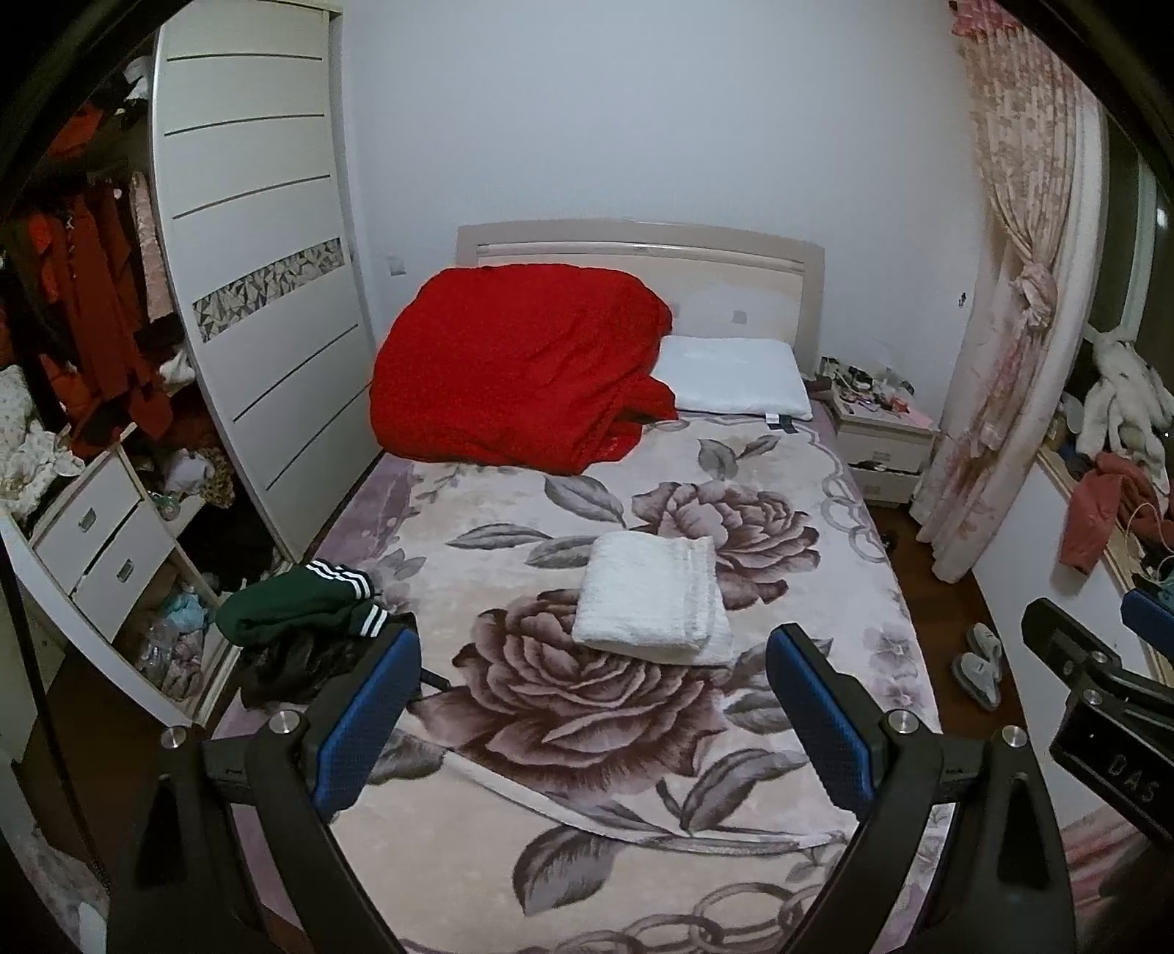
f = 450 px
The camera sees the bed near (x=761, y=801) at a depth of 45.3 centimetres.
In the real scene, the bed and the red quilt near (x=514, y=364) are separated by 100.0 centimetres, point to point.
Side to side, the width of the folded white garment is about 22.1 centimetres.
